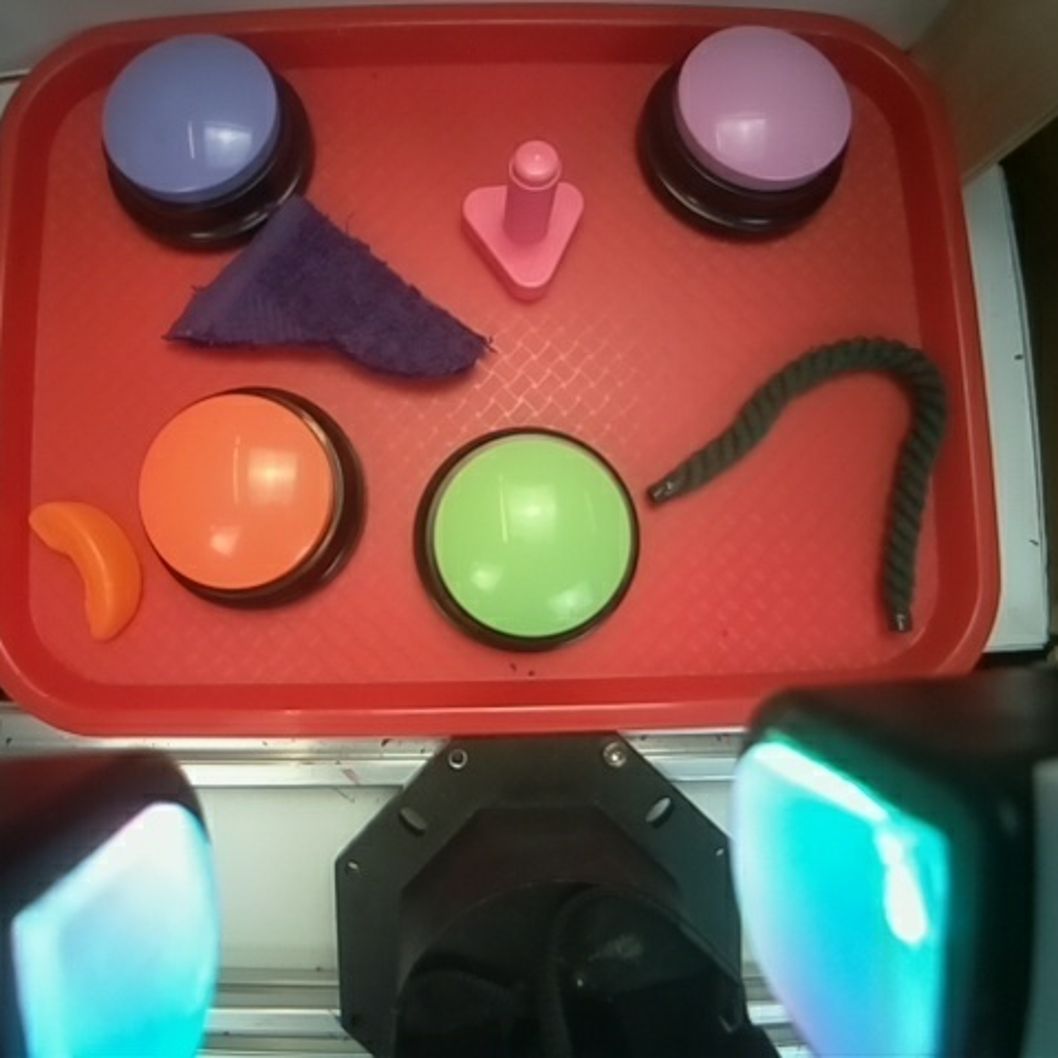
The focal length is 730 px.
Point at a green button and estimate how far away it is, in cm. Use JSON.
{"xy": [532, 536], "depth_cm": 27.1}
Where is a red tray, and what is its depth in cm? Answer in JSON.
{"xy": [732, 638], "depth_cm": 30.2}
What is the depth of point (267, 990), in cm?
30.0
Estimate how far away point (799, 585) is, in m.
0.303
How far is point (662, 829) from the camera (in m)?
0.287
